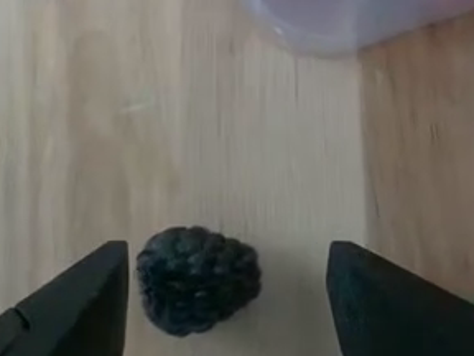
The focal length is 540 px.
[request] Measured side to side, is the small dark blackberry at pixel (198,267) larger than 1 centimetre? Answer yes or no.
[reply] Yes
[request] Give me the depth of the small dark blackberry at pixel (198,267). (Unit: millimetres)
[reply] Estimated at 112 millimetres.
